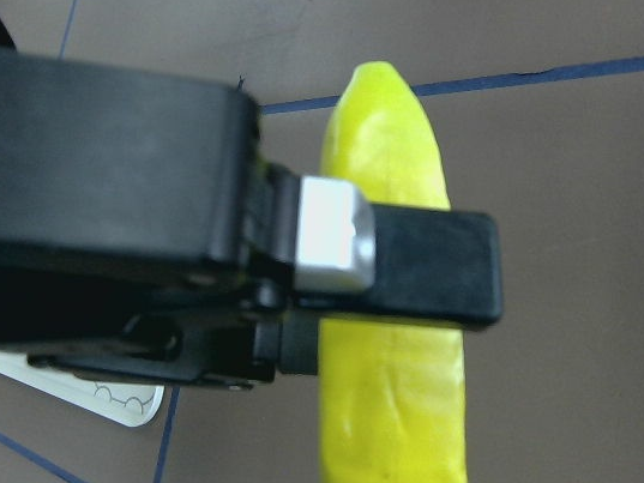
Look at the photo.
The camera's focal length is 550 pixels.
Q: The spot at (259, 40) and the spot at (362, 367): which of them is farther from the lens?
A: The spot at (259, 40).
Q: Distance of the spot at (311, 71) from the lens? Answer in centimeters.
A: ~51.2 cm.
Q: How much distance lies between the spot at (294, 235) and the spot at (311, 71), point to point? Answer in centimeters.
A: ~45.5 cm.
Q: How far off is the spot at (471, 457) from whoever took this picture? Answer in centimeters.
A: ~35.2 cm.
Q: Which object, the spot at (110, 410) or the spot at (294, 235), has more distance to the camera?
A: The spot at (110, 410).
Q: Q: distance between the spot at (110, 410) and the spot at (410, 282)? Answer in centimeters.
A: ~55.5 cm.
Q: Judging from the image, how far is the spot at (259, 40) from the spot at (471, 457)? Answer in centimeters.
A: ~43.4 cm.
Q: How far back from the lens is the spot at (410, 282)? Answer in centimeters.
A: ~9.4 cm.
